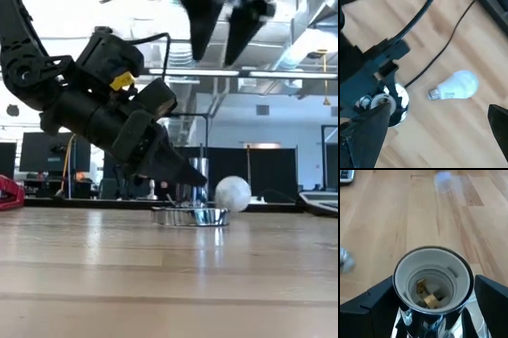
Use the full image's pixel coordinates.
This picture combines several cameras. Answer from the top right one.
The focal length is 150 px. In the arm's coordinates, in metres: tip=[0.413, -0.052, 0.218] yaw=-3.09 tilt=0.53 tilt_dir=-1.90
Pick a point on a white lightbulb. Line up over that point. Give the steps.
White lightbulb: pixel (457, 86)
Spot straight below the gripper: (408, 106)
Offset right in the picture ≈ 0.094 m
Offset up in the picture ≈ 0.040 m
Picture right, in the arm's axes = (cos(yaw), sin(yaw)) = (cos(-3.09), sin(-3.09)) = (-0.999, -0.052)
Picture up, in the arm's axes = (-sin(yaw), cos(yaw)) = (0.052, -0.999)
Move = offset right × picture right + offset up × picture up = 0.094 × (-0.999, -0.052) + 0.040 × (0.052, -0.999) = (-0.092, -0.045) m
New position = tip + move = (0.413, -0.052) + (-0.092, -0.045) = (0.321, -0.097) m
Distance to move = √((-0.092)² + (-0.045)²) = 0.102 m
Already lined up (within 0.02 m)? 0.102 ≥ 0.02, so no
